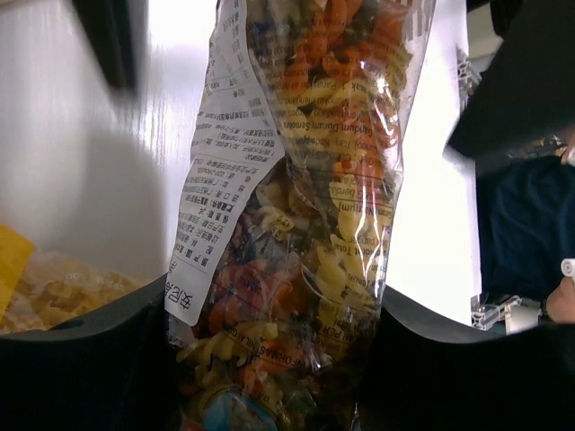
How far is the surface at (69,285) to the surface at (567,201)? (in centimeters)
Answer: 96.4
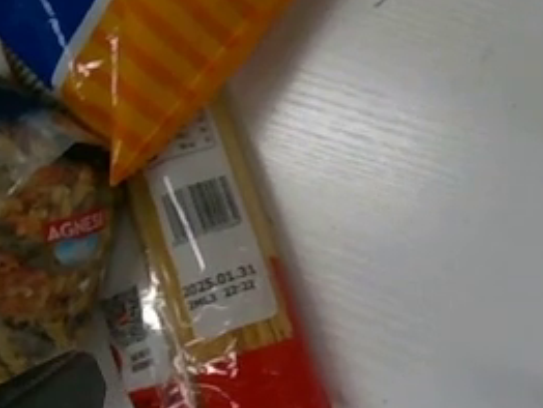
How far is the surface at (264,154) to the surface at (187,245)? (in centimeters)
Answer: 5.1
